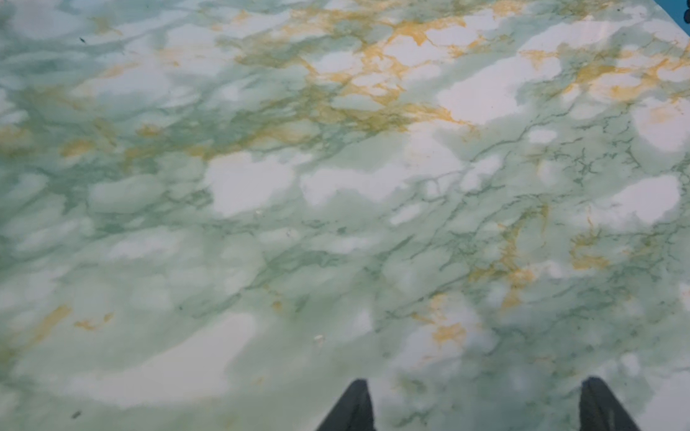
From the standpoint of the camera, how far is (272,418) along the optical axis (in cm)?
17.4

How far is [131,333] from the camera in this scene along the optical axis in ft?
0.68

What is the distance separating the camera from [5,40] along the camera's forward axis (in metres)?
0.36

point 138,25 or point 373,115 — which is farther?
point 138,25

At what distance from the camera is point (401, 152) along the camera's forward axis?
23.3cm

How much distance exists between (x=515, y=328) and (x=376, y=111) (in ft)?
0.48

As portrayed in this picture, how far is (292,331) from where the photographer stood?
19.1 cm

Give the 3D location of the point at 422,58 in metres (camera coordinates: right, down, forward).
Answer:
(0.053, -0.102, 0.278)

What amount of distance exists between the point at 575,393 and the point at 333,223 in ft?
0.42

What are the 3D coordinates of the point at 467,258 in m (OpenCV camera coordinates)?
(0.057, 0.019, 0.188)

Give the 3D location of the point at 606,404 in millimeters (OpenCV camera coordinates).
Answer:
(51, 36, 76)

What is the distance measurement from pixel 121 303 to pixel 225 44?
18.1cm

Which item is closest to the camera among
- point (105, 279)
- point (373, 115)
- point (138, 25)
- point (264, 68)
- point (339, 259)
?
point (339, 259)

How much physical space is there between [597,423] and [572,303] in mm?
101

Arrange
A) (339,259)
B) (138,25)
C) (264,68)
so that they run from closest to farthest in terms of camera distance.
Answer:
1. (339,259)
2. (264,68)
3. (138,25)

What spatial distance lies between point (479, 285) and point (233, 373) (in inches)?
3.99

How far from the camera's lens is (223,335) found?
7.78 inches

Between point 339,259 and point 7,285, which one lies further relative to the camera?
point 7,285

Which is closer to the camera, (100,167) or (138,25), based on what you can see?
(100,167)

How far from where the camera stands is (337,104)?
26.5 cm

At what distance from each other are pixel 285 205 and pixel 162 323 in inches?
2.59

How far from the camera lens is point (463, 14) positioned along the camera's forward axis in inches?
11.75

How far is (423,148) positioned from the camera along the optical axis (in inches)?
9.09
